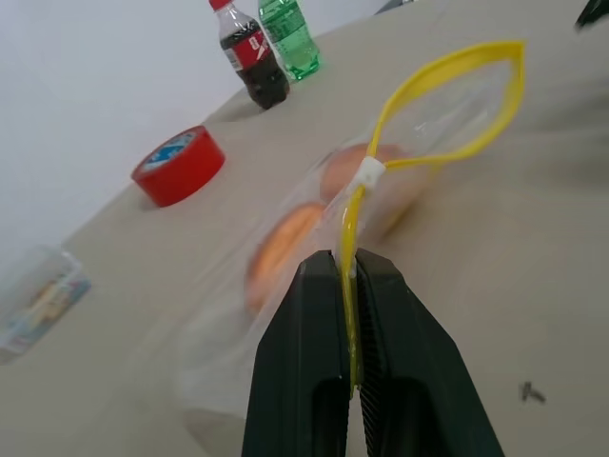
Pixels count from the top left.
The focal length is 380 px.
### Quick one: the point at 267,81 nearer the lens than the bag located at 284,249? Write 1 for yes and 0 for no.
0

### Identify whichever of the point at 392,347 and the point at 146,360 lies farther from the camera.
That would be the point at 146,360.

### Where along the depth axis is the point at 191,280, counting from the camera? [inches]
Looks like 12.1 in.

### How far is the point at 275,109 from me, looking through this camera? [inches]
22.2 in from the camera.

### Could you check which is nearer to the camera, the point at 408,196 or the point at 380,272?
The point at 380,272, by the look of it.

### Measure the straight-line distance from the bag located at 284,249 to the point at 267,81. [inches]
~15.7 in

